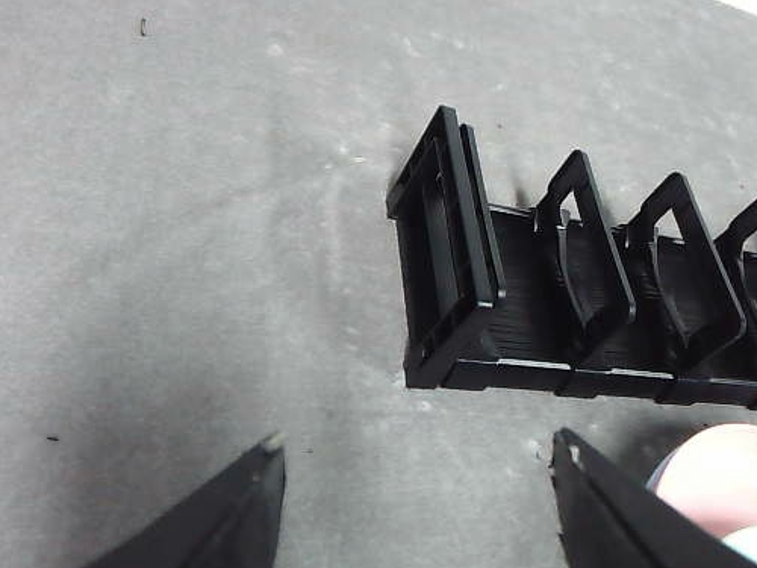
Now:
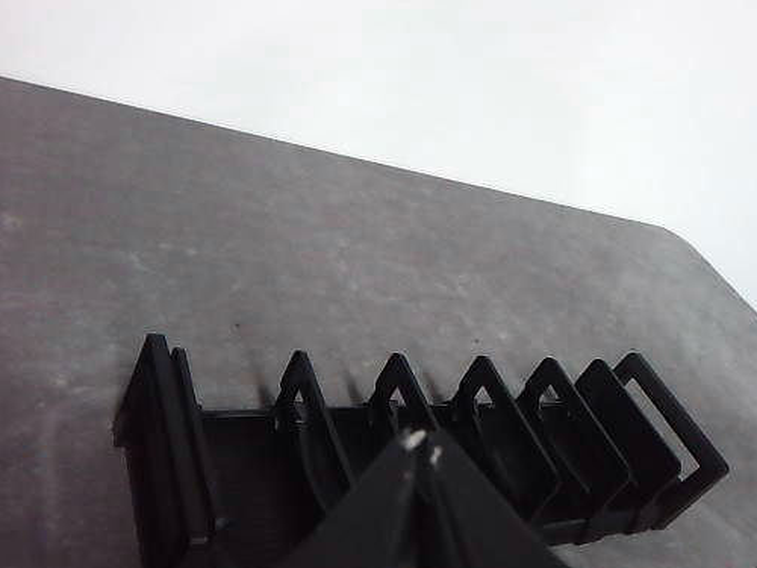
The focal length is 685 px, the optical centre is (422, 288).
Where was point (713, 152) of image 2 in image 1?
out of view
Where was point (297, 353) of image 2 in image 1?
[576, 153]
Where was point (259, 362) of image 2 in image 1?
[517, 167]
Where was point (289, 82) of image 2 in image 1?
out of view
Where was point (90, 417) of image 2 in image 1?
[367, 186]
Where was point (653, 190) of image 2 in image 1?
out of view
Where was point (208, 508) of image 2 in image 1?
[493, 278]
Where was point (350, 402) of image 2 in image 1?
[606, 221]
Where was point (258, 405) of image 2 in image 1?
[516, 205]
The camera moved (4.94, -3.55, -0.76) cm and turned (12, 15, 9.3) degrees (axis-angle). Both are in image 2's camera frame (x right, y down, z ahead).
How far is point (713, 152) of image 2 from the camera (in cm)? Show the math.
In image 1: out of view, so can't triangulate
Depth by eye ≈ 105.2 cm
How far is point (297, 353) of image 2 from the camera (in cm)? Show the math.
In image 1: (576, 153)
Lens distortion: small
With the camera's turn undone = (576, 153) rotated by (-12, -15, -9.3) degrees = (382, 292)
Shift in x = 382 - 297 = 85 px
Pixels from centre = 382 - 422 = -40 px
Depth = (focal length * move right - pixels from centre * move ahead) / shift = (685 * 4.94 - (-40) * (-0.76)) / 85 = (3383.9 - 30.4) / 85 = 3353.5 / 85 = 39.5 cm
